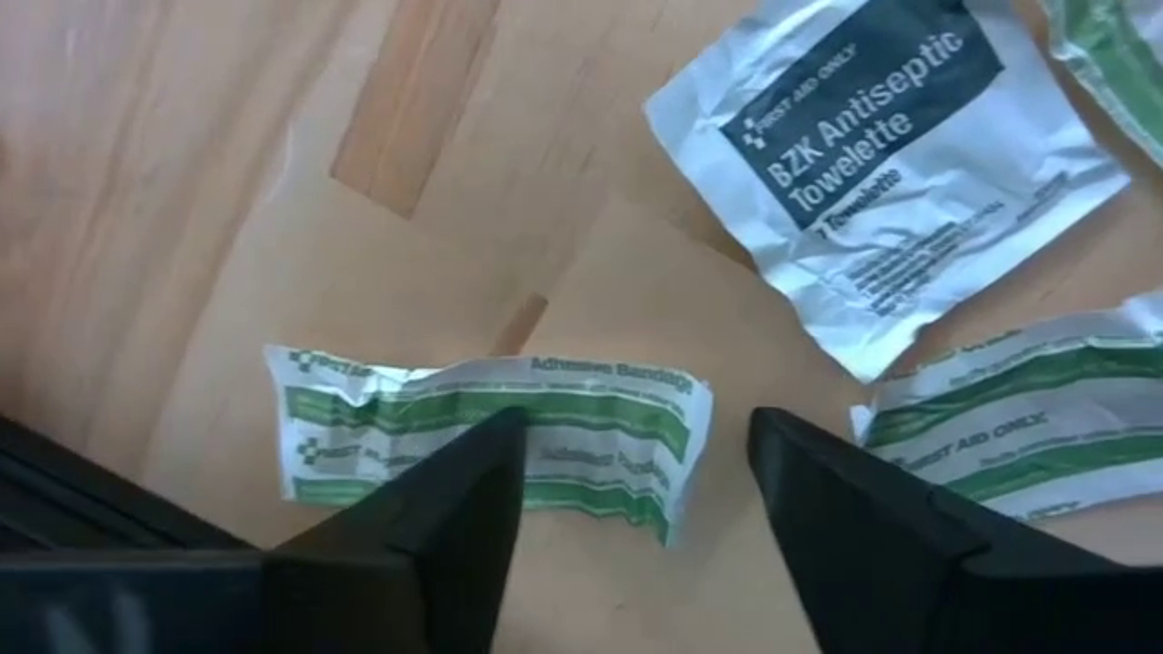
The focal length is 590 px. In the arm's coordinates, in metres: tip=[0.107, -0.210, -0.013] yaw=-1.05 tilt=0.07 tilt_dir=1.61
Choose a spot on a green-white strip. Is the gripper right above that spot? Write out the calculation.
Green-white strip: pixel (1051, 371)
Going straight down, the gripper lands at: (639, 433)
Gap right in the image ~ 0.060 m
Gap up in the image ~ 0.020 m
Image right, in the arm's axes = (cos(yaw), sin(yaw)) = (cos(-1.05), sin(-1.05)) = (0.498, -0.867)
Image up, in the arm's axes = (-sin(yaw), cos(yaw)) = (0.867, 0.498)
Move = gap right * image right + gap up * image up = 0.060 * (0.498, -0.867) + 0.020 * (0.867, 0.498) = (0.047, -0.042) m
New position = tip + move = (0.107, -0.210) + (0.047, -0.042) = (0.154, -0.252) m
Distance to move = sqrt(0.047**2 + (-0.042)**2) = 0.063 m
Lined up (within 0.02 m)? 0.063 >= 0.02, so no
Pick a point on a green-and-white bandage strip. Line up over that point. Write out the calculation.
Green-and-white bandage strip: pixel (1020, 424)
Going straight down, the gripper lands at: (639, 433)
Gap right in the image ~ 0.058 m
Gap up in the image ~ 0.011 m
Image right, in the arm's axes = (cos(yaw), sin(yaw)) = (cos(-1.05), sin(-1.05)) = (0.498, -0.867)
Image up, in the arm's axes = (-sin(yaw), cos(yaw)) = (0.867, 0.498)
Move = gap right * image right + gap up * image up = 0.058 * (0.498, -0.867) + 0.011 * (0.867, 0.498) = (0.038, -0.045) m
New position = tip + move = (0.107, -0.210) + (0.038, -0.045) = (0.145, -0.255) m
Distance to move = sqrt(0.038**2 + (-0.045)**2) = 0.059 m
Already lined up (within 0.02 m)? 0.059 >= 0.02, so no
